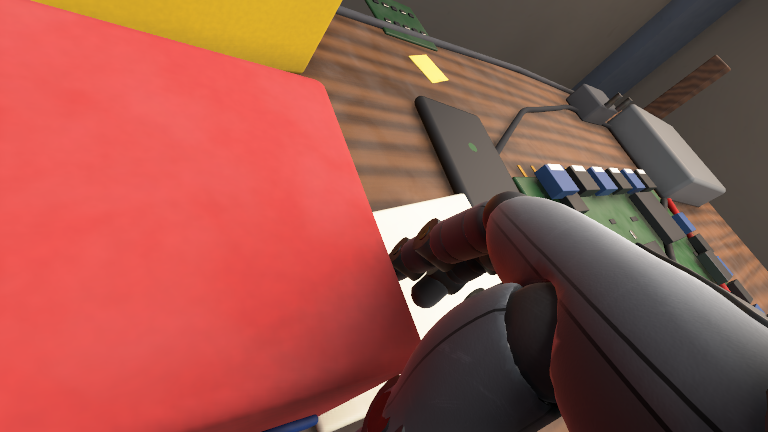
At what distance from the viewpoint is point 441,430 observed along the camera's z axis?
88 millimetres

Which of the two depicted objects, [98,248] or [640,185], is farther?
[640,185]

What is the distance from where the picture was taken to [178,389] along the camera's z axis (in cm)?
10.3

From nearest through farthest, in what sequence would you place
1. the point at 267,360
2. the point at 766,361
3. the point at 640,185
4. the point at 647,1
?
the point at 766,361 → the point at 267,360 → the point at 640,185 → the point at 647,1

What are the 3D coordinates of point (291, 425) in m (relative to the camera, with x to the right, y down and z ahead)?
(-0.041, 0.094, 0.180)

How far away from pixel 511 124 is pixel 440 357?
681 mm

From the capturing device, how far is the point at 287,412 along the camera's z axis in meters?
0.143

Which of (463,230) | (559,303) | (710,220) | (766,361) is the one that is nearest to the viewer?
(766,361)

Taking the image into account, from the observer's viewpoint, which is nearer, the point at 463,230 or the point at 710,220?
the point at 463,230

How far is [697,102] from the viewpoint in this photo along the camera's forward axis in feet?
6.682

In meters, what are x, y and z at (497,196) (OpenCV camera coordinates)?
(0.039, -0.007, 0.138)

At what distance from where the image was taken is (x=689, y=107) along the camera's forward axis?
206.2cm

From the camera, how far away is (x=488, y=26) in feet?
4.690

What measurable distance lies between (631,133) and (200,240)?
1.242 m

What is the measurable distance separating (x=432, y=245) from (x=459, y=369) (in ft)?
0.275

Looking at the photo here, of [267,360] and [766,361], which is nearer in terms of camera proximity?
[766,361]

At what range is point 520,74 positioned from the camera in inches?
37.90

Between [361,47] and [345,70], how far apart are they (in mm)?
84

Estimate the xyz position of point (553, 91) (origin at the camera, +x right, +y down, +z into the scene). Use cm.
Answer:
(44.3, -32.5, 105.1)

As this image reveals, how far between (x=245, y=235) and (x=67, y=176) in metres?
0.053

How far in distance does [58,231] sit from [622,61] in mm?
2339

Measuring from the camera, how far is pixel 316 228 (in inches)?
6.29

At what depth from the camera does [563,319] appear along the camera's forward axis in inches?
2.91
